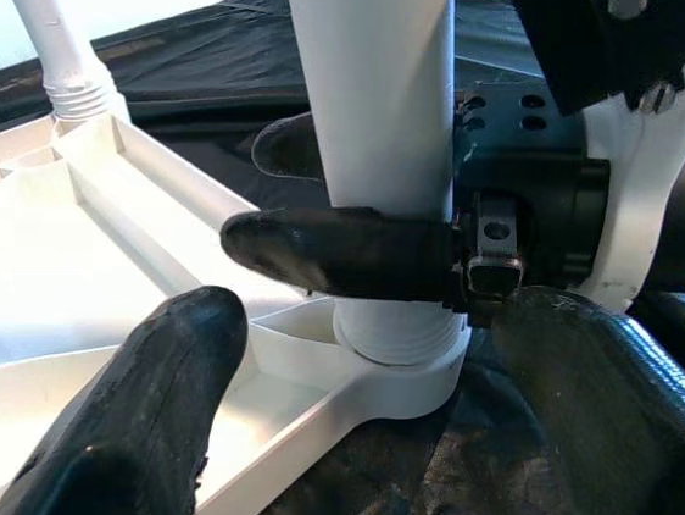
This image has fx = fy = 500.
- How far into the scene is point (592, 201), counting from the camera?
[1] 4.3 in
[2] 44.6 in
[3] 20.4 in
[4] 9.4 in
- [1]
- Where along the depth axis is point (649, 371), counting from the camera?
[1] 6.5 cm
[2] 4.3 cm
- [1]
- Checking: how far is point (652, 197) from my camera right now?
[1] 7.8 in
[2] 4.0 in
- [2]
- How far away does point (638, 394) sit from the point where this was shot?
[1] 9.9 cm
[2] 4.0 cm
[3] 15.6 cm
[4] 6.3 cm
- [4]
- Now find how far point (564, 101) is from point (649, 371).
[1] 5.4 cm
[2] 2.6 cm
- [1]
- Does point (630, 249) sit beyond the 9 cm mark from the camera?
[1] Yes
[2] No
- [1]
